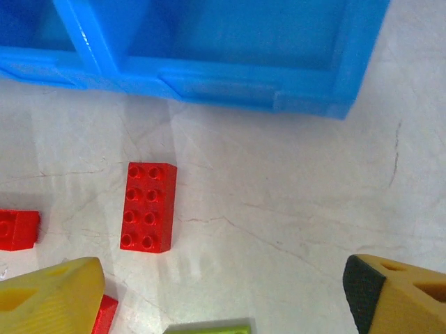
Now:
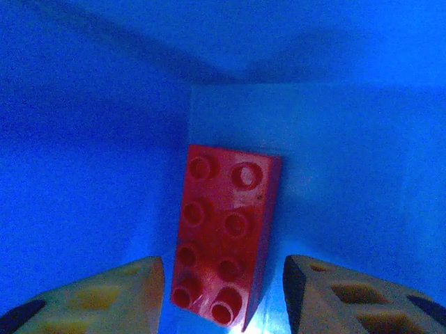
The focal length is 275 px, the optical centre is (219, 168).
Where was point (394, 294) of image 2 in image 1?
on the gripper
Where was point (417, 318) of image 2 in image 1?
on the gripper
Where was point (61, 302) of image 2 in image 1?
on the gripper
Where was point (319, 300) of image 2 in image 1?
on the gripper
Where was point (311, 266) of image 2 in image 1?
on the gripper
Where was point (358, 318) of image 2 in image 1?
on the gripper
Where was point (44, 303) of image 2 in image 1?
on the gripper
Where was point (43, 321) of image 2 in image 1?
on the gripper
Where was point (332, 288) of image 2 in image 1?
on the gripper
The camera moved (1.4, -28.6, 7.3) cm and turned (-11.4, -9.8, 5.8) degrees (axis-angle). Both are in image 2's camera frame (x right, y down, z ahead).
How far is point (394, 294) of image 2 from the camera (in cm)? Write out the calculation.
Same point in image 1: it moves with the camera, so can't triangulate
Estimated depth ≈ 6.3 cm
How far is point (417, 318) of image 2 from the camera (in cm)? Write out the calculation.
Same point in image 1: it moves with the camera, so can't triangulate
Estimated depth ≈ 5.5 cm
